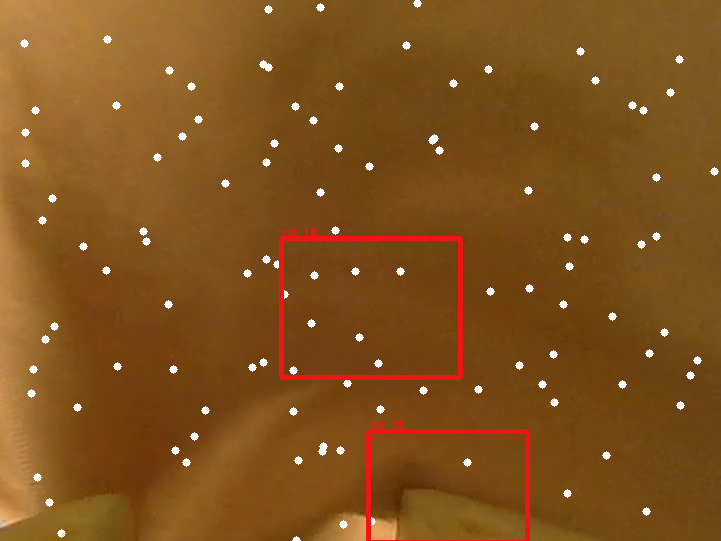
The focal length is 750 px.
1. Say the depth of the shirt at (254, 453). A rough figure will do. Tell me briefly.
Roughly 11 centimetres.
